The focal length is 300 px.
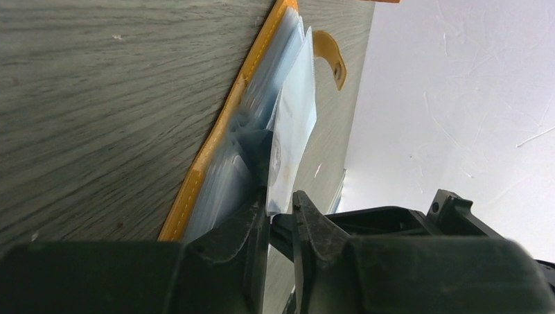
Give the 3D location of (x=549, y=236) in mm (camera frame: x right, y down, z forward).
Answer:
(539, 157, 576)

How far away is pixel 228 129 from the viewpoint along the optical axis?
123mm

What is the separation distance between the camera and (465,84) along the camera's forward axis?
0.523 m

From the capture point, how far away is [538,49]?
46.6cm

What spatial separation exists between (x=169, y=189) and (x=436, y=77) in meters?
0.565

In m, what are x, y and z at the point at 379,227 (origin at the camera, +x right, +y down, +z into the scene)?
(0.059, 0.041, 0.173)

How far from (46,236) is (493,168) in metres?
0.684

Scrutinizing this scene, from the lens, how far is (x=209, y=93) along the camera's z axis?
10.7 cm

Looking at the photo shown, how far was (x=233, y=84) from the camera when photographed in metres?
0.122

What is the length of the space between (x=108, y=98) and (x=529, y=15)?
0.612m

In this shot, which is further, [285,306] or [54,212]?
[285,306]

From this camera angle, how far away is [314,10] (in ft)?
0.652

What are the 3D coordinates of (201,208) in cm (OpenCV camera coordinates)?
(-2.9, 1.9, 11.4)

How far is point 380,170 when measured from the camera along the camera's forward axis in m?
0.652

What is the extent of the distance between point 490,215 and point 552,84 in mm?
271

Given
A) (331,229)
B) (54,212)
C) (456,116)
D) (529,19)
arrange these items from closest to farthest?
(54,212)
(331,229)
(529,19)
(456,116)

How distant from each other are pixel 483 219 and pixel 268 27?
67.3 centimetres

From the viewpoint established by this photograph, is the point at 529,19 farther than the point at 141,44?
Yes

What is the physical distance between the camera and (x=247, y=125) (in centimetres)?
13.3

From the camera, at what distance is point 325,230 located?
0.088 m

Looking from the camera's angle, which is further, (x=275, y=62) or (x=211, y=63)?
(x=275, y=62)

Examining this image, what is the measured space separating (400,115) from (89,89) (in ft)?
1.955

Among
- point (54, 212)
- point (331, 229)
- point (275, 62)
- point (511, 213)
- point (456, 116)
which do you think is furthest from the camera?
point (511, 213)
